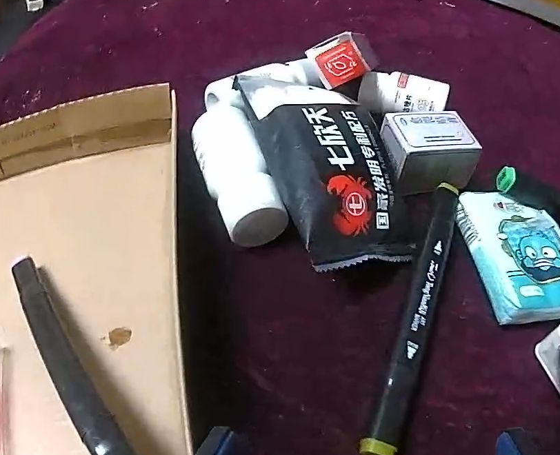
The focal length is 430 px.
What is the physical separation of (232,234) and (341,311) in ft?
0.20

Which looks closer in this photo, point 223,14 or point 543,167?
point 543,167

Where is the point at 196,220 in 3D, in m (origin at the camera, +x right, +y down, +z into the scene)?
(-0.043, -0.004, 0.220)

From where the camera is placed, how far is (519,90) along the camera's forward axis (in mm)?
317

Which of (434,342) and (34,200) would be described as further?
(34,200)

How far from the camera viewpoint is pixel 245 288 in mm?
194

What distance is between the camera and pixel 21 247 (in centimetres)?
20.7

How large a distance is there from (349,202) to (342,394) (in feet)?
0.27

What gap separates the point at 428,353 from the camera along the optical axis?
0.557ft

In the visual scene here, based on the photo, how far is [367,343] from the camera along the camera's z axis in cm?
17.4

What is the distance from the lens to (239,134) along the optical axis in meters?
0.22

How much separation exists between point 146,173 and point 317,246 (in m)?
0.13

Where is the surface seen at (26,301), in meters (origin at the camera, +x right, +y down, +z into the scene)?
(-0.114, 0.025, 0.163)

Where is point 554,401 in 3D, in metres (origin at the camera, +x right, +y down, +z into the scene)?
(0.124, 0.076, 0.151)

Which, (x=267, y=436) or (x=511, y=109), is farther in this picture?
(x=511, y=109)

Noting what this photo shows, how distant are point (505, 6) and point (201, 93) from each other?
432 millimetres

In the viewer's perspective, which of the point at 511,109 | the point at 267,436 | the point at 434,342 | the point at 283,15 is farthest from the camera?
the point at 283,15

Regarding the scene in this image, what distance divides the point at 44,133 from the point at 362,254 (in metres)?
0.21

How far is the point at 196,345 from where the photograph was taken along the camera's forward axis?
6.94 inches

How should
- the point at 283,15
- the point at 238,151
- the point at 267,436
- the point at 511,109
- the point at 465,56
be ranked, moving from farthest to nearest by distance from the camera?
the point at 283,15
the point at 465,56
the point at 511,109
the point at 238,151
the point at 267,436

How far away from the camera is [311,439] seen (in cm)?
14.9

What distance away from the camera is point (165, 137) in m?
0.26

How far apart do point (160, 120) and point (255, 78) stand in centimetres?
6.2
